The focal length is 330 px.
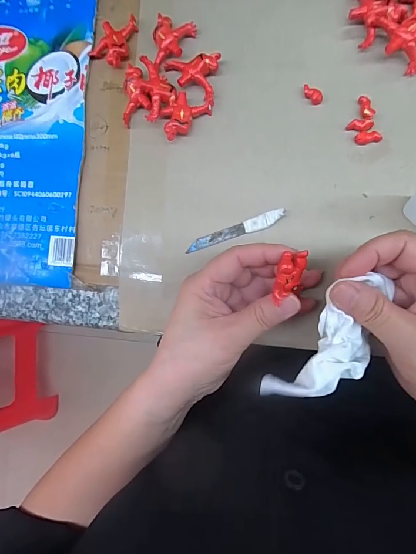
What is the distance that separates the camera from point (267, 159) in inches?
10.45

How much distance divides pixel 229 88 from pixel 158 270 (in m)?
0.162

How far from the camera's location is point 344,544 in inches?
5.98

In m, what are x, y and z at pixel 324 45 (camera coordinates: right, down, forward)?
(0.092, -0.183, 0.263)

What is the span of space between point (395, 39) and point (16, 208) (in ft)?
1.092

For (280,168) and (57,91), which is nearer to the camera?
(280,168)

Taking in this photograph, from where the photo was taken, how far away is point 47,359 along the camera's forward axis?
109.6 cm

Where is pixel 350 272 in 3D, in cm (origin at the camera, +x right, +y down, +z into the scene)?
(8.3, -0.3, 19.4)

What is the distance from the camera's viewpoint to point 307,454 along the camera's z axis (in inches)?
7.86

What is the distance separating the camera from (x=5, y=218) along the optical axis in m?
0.303

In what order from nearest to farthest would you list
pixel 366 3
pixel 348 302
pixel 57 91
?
pixel 348 302 < pixel 366 3 < pixel 57 91

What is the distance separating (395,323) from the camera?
0.596 feet

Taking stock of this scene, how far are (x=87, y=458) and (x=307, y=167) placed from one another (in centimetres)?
28.1

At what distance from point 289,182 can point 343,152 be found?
1.84 inches

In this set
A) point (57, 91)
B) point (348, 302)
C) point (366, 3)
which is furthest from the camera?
point (57, 91)

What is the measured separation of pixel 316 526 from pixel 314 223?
19.0cm

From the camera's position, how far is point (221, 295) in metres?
0.231

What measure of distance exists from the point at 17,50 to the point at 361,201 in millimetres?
337

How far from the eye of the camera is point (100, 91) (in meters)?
0.297

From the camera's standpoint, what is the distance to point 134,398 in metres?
0.239

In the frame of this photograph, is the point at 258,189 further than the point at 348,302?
Yes

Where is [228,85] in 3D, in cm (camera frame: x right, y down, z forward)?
(1.7, -15.9, 27.6)
